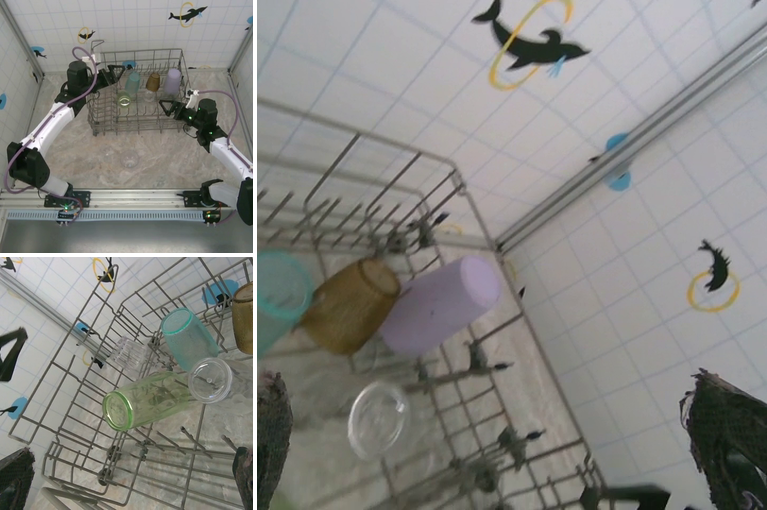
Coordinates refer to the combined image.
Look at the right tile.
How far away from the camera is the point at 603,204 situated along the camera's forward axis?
81.6cm

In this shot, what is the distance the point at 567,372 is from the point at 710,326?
275 millimetres

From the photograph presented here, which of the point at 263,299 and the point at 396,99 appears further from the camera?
the point at 396,99

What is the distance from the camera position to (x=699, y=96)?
2.318 feet

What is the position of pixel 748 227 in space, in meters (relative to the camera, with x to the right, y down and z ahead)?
(0.373, -0.043, 0.678)

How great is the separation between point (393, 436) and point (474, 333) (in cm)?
33.6

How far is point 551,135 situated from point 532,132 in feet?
0.146

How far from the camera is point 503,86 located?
1.747 feet

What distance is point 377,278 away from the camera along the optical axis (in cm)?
38.2

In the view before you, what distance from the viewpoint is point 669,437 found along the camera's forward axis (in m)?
0.715

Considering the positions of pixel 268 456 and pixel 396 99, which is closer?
pixel 268 456

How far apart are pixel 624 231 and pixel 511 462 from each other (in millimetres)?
450

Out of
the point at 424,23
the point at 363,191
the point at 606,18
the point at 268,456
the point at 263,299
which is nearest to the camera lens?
the point at 268,456

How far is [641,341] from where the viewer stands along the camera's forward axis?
0.757 metres

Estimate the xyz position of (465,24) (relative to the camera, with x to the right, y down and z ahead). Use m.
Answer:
(-0.049, -0.240, 0.431)

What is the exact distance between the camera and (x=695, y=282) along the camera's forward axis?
2.348 ft

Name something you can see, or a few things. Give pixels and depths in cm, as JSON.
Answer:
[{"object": "lavender cup", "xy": [438, 303], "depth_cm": 42.5}]

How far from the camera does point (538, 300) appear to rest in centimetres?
88.1
